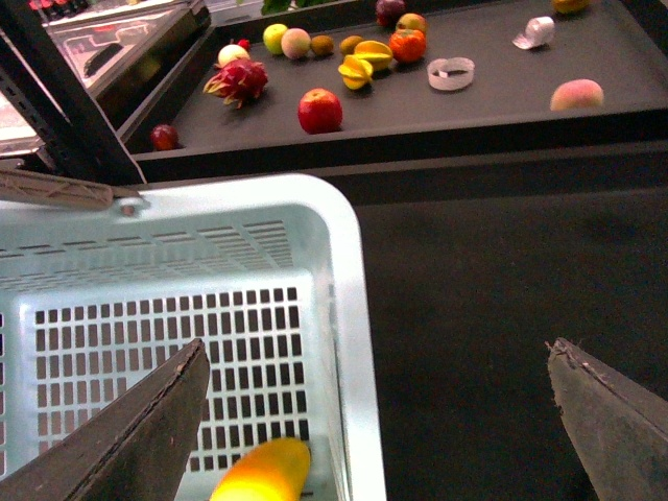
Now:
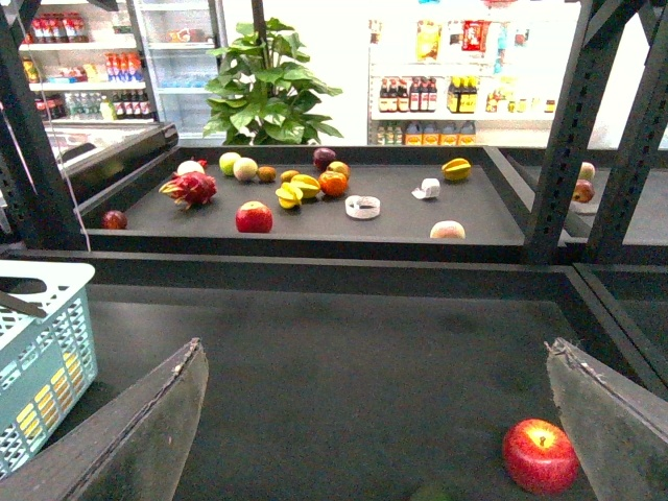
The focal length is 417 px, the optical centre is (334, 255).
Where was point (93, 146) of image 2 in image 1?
[120, 46]
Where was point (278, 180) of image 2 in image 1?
[337, 51]
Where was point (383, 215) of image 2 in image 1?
[480, 81]
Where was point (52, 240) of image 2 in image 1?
[104, 175]
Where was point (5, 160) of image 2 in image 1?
[22, 91]
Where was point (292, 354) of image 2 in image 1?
[398, 289]
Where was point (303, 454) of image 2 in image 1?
[432, 420]
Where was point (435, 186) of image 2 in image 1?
[547, 27]
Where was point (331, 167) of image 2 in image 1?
[402, 23]
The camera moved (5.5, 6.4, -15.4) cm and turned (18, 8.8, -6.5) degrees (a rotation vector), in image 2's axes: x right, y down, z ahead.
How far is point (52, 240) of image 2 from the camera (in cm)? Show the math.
In image 1: (104, 175)
Lens distortion: small
Without the rotation = (104, 175) rotated by (-18, -8.8, 6.5) degrees = (22, 274)
Parallax in y = 274 - 240 = 34 px
Pixels from centre = 274 - 255 = 19 px
Depth = (focal length * move down - pixels from centre * move ahead) / parallax = (417 * 6.4 - 19 * (-15.4)) / 34 = (2668.8 - (-292.6)) / 34 = 2961.4 / 34 = 87.1 cm
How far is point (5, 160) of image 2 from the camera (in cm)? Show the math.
In image 1: (22, 91)
Lens distortion: small
Without the rotation = (22, 91) rotated by (-18, -8.8, 6.5) degrees = (-41, 180)
Parallax in x = -41 - 5 = -46 px
Pixels from centre = -41 - 334 = -375 px
Depth = (focal length * move right - pixels from centre * move ahead) / parallax = (417 * 5.5 - (-375) * (-15.4)) / (-46) = (2293.5 - 5775) / (-46) = -3481.5 / (-46) = 75.7 cm
